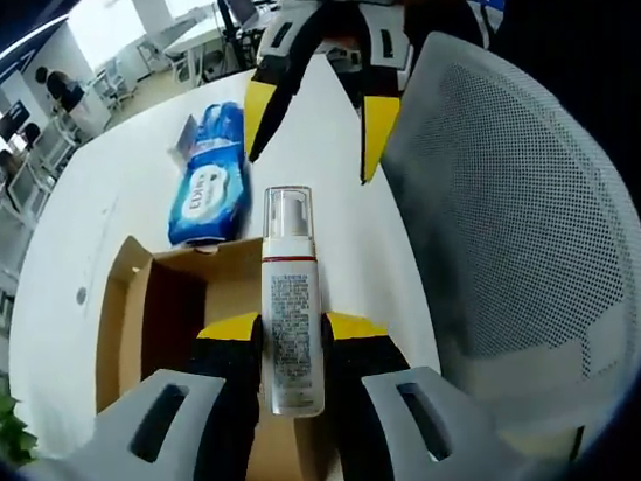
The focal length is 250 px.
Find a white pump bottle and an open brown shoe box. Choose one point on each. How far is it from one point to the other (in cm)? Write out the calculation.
White pump bottle: pixel (290, 299), depth ≈ 10.5 cm
Open brown shoe box: pixel (151, 319), depth ≈ 20.9 cm
Difference in the image plane ≈ 16.8 cm
Depth difference = 20.9 − 10.5 = 10.4 cm
Straight-line distance = √(difference in the image plane² + depth difference²) = √(16.8² + 10.4²) = 19.8 cm
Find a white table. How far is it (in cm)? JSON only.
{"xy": [110, 196], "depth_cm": 49.0}
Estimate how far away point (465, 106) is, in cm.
19.9
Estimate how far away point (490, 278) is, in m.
0.17
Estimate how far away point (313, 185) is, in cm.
37.0
